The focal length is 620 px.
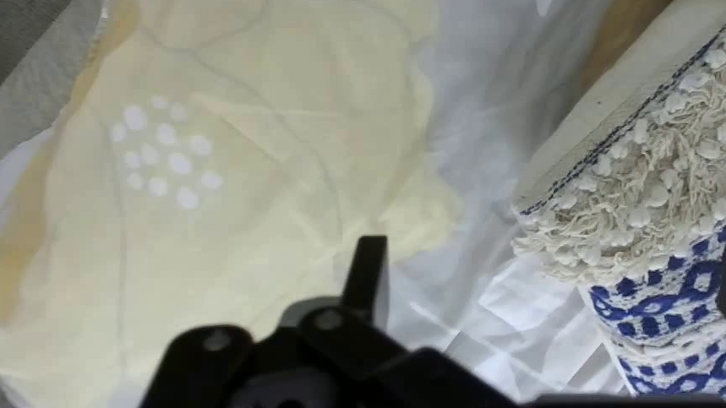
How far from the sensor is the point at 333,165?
1.479ft

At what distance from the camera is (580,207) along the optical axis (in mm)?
415

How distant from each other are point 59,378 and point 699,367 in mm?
525

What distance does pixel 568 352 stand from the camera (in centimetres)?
59.0

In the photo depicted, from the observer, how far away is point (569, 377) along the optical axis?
60.2 cm

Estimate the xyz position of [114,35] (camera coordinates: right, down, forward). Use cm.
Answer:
(-17.2, -11.8, 45.6)

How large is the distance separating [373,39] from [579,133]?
0.523 ft

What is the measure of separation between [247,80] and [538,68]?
0.224 meters

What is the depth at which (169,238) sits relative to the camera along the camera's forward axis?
434 mm

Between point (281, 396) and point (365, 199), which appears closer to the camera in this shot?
point (281, 396)

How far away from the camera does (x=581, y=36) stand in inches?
19.00

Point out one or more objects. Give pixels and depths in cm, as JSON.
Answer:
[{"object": "pillow", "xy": [676, 157], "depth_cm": 41.9}]

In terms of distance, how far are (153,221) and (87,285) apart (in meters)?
0.061

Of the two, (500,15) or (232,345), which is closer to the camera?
(232,345)

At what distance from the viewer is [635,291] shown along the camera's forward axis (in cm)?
47.9

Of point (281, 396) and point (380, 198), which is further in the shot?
point (380, 198)

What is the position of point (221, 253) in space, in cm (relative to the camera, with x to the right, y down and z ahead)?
(-9.7, 3.4, 44.5)

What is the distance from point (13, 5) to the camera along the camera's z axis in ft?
3.062
